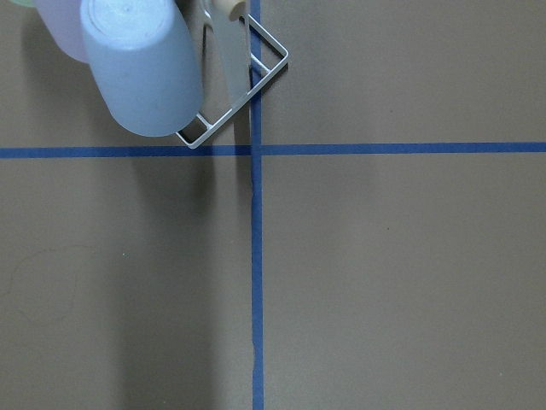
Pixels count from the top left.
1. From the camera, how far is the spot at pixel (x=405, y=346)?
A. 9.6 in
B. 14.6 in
B
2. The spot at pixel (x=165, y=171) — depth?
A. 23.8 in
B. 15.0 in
B
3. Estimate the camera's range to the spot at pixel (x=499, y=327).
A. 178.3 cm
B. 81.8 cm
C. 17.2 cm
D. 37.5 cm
D
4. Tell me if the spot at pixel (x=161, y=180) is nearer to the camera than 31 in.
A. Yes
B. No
A
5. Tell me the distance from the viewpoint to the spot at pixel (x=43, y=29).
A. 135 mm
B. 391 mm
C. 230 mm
B
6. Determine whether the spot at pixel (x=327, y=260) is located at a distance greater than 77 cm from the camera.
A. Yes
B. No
B
